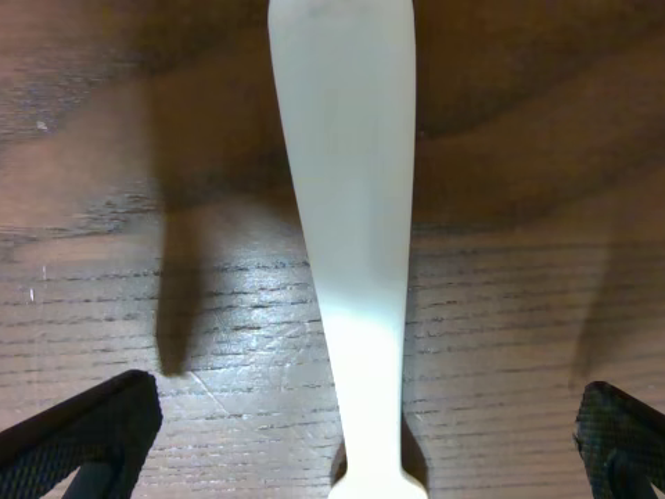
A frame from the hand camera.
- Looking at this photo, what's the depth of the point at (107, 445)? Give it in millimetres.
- Close to 83 millimetres.
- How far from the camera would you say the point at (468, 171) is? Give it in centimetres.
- 8.1 centimetres from the camera.
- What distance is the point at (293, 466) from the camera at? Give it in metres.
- The camera is 0.118 metres from the point at (293, 466).
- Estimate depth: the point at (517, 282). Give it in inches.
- About 3.5 inches from the camera.
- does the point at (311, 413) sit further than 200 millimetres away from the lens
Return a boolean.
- False
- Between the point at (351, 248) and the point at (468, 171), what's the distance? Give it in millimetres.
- Around 26 millimetres, point to point.
